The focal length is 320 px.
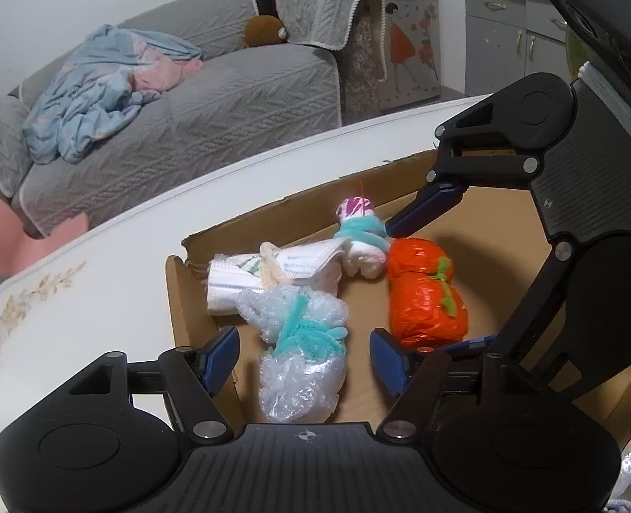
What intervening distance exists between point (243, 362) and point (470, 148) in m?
0.172

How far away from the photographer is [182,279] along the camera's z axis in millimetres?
173

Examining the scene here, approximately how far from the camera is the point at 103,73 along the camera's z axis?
80.0 cm

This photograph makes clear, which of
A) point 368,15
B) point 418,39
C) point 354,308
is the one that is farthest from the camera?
point 418,39

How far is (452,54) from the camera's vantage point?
120.5 centimetres

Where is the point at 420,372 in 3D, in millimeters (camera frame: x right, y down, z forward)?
(32, 35, 91)

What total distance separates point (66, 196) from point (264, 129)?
65.3cm

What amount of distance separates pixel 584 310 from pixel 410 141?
0.956 feet

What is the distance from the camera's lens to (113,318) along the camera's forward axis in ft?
0.724

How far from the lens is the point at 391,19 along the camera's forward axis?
105.7 centimetres

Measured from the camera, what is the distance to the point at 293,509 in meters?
0.037

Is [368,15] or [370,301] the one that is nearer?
[370,301]

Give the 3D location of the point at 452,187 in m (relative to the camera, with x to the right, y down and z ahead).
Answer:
(0.069, -0.035, 0.151)

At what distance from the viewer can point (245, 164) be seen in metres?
0.339

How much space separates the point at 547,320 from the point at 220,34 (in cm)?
147.6

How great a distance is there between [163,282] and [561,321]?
0.956 ft

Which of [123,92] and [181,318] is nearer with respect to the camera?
[181,318]

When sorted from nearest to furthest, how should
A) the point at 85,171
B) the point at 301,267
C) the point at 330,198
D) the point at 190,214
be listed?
1. the point at 301,267
2. the point at 330,198
3. the point at 190,214
4. the point at 85,171

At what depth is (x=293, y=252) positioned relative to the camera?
0.582ft

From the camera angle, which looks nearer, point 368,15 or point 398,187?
point 398,187

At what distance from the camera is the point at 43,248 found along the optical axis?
0.705m

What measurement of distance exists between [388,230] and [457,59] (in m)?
1.502

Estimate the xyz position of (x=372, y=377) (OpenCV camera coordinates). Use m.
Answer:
(0.031, 0.065, 0.165)
